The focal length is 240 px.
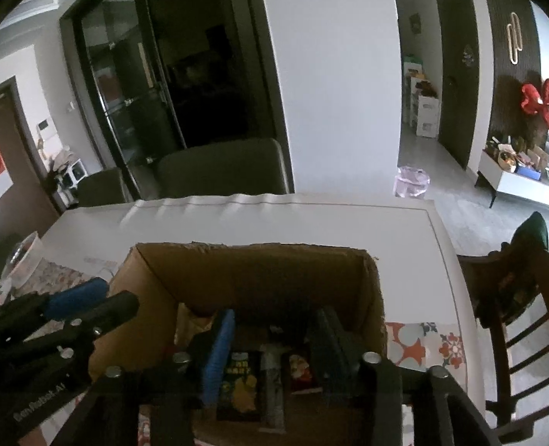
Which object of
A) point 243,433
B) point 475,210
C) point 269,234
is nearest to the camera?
point 243,433

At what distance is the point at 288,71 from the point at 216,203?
0.83 m

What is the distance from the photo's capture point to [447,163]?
2039 millimetres

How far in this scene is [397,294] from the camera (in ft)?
0.95

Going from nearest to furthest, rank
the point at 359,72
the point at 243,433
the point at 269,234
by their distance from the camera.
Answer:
the point at 243,433 → the point at 269,234 → the point at 359,72

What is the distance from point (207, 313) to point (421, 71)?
3.99 metres

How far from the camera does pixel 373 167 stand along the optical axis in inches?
47.34

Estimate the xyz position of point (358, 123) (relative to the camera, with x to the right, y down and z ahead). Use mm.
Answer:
(415, -506, 1068)

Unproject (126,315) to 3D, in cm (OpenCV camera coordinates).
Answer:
(-9.0, 5.3, 11.5)

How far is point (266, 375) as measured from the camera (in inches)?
8.61

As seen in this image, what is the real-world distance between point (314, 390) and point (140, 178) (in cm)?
198.9

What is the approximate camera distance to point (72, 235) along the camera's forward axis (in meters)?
0.61

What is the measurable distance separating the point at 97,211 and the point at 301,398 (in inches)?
34.57

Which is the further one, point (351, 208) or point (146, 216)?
point (146, 216)

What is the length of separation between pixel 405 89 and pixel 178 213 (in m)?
3.63

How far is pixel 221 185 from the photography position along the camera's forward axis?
1.929 feet

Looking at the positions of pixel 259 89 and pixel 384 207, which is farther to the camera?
pixel 259 89

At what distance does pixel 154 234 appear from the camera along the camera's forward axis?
1.631 ft

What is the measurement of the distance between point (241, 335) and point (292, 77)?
1112mm

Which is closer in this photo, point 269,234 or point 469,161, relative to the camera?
point 269,234

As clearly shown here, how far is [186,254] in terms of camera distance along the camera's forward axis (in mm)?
208

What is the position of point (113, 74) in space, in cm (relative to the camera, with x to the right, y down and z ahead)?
(-114.4, -111.4, 117.2)

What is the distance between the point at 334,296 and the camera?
205 millimetres
